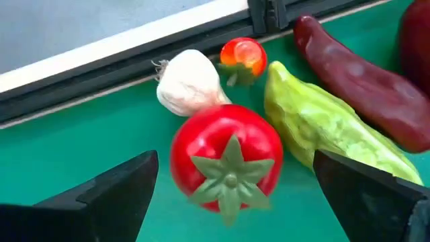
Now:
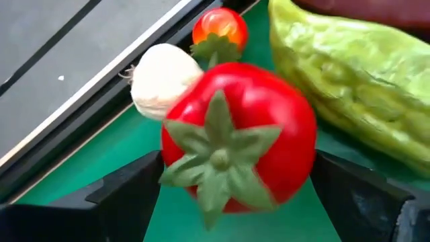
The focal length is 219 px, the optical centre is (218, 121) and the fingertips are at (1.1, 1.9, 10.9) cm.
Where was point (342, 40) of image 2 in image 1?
[316, 112]
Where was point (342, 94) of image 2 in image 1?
[309, 147]
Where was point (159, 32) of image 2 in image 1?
[190, 31]
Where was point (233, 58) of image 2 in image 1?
[247, 83]
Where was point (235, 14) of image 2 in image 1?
[260, 50]
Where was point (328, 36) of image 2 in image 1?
[307, 106]
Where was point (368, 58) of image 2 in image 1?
[329, 129]
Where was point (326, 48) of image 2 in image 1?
[305, 115]
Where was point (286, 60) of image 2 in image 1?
[276, 113]
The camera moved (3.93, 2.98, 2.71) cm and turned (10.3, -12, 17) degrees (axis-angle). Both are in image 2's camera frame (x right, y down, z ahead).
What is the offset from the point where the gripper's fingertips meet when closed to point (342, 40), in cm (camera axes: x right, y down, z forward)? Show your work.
Match in image 1: (316, 112)
Lens distortion: small
Corrected for the turn = (316, 112) rotated by (-10.3, 12, -17) degrees = (375, 113)
Shift in y = 113 - 40 = 73 px
Pixels from centre = 113 - 121 = -8 px
Depth = (focal length · move down - pixels from centre · move ahead) / shift = (219 · 2.98 - (-8) · 2.71) / 73 = (652.62 - (-21.68)) / 73 = 674.3 / 73 = 9.2 cm
Right of the camera = (x - centre x) · depth / focal length = (342 - 218) · 9.2 / 219 = 5.2 cm
Down from the camera = (y - centre y) · depth / focal length = (40 - 121) · 9.2 / 219 = -3.4 cm
Offset = (right, down, depth) - fingertips = (5.2, -3.4, 9.2) - (1.1, 1.9, 10.9) = (4.1, -5.3, -1.7) cm
Between the fingers? no
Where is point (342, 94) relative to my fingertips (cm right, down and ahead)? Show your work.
Match in image 1: (309, 147)
Lens distortion: small
Corrected for the turn = (309, 147) rotated by (-10.3, 12, -17) degrees = (383, 153)
Shift in y = 153 - 94 = 59 px
Pixels from centre = 153 - 121 = 32 px
Depth = (focal length · move down - pixels from centre · move ahead) / shift = (219 · 2.98 - 32 · 2.71) / 59 = (652.62 - 86.72) / 59 = 565.9 / 59 = 9.6 cm
Right of the camera = (x - centre x) · depth / focal length = (342 - 218) · 9.6 / 219 = 5.4 cm
Down from the camera = (y - centre y) · depth / focal length = (94 - 121) · 9.6 / 219 = -1.2 cm
Offset = (right, down, depth) - fingertips = (5.4, -1.2, 9.6) - (1.1, 1.9, 10.9) = (4.3, -3.1, -1.3) cm
Between the fingers? no
